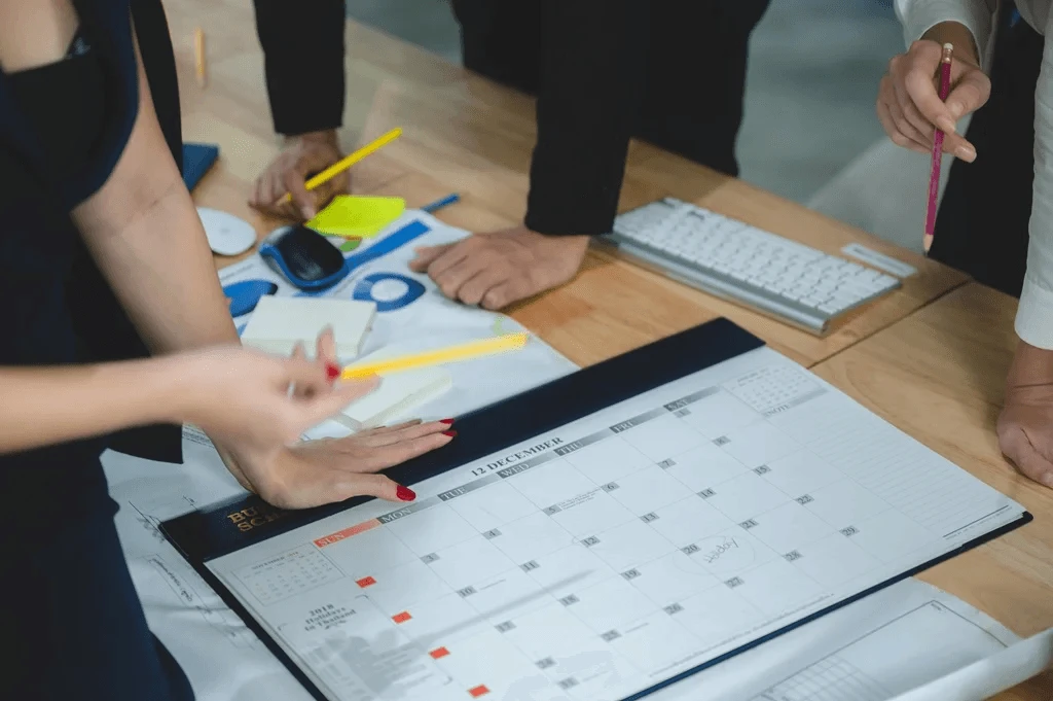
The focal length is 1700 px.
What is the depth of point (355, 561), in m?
1.152
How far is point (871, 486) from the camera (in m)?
1.213
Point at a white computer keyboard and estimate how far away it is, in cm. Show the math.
Pixel: (746, 263)
Endpoints: (615, 222), (895, 288)
Size in the image = √((895 - 615)² + (288 - 222)²) = 288 px
Actual size ≈ 24.3 cm
Distance from the camera = focal length × actual size / size in the image = 1700 × 24.3 / 288 = 143.4 cm
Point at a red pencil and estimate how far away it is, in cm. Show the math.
Pixel: (936, 149)
Endpoints: (926, 253), (949, 44)
Size in the image = √((949 - 926)² + (253 - 44)²) = 210 px
Actual size ≈ 15.8 cm
Distance from the camera = focal length × actual size / size in the image = 1700 × 15.8 / 210 = 127.9 cm
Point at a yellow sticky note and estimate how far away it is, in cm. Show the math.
Pixel: (357, 215)
Endpoints: (306, 224), (404, 207)
Size in the image = √((404 - 306)² + (224 - 207)²) = 99 px
Actual size ≈ 8.9 cm
Distance from the camera = focal length × actual size / size in the image = 1700 × 8.9 / 99 = 152.8 cm
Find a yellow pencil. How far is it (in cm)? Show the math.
Pixel: (437, 356)
Endpoints: (340, 376), (525, 340)
Size in the image = √((525 - 340)² + (376 - 340)²) = 188 px
Actual size ≈ 13.5 cm
Distance from the camera = focal length × actual size / size in the image = 1700 × 13.5 / 188 = 122.1 cm
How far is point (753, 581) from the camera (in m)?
1.139
